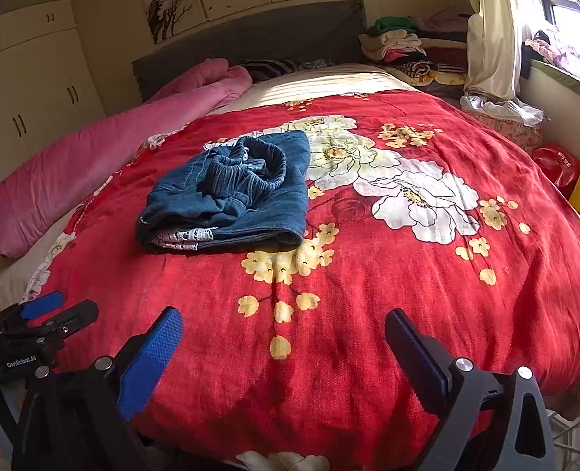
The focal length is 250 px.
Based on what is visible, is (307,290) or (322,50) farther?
(322,50)

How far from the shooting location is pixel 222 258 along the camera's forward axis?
0.776 ft

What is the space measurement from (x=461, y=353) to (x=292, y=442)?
0.434ft

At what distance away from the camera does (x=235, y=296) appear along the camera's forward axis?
0.203 metres

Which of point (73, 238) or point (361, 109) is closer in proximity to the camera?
point (73, 238)

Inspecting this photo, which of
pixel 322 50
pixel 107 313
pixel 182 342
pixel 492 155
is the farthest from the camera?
pixel 322 50

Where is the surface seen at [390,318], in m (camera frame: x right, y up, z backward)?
(0.046, -0.038, -0.105)

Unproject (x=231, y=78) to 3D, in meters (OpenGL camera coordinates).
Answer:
(-0.332, 0.907, -1.230)

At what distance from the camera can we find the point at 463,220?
21.1 cm

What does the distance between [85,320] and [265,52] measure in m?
2.185

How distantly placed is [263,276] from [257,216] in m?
0.061

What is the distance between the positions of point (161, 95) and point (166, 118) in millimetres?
738

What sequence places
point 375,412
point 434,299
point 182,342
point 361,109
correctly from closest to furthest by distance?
point 375,412 < point 434,299 < point 182,342 < point 361,109

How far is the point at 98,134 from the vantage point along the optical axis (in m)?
0.584

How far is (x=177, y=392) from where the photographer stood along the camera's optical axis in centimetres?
15.6

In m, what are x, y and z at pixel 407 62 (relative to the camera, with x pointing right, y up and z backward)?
(0.756, 1.107, -1.204)

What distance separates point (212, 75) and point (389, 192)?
1512mm

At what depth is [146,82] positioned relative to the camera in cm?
183.8

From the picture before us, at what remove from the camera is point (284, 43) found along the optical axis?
1.614 meters

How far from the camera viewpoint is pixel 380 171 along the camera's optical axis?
11.34 inches

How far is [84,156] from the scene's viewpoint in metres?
0.548

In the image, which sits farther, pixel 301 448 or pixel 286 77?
pixel 286 77

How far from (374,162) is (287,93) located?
2.465ft
